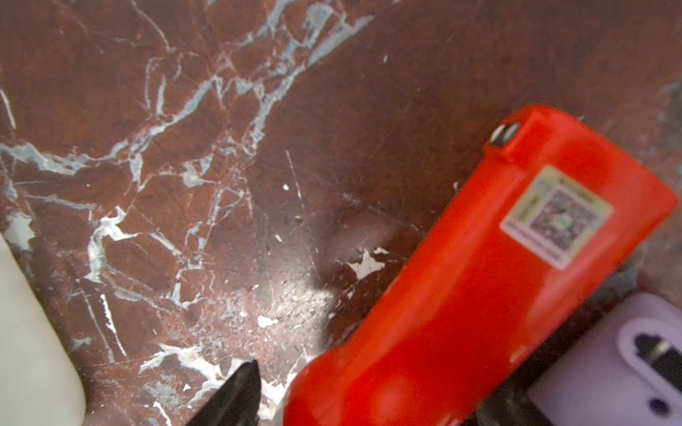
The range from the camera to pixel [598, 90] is 74 mm.
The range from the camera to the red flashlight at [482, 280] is 66 mm.
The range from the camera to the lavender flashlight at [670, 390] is 60 mm.
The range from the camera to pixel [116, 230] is 134 mm.
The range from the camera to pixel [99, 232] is 137 mm.
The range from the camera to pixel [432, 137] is 89 mm.
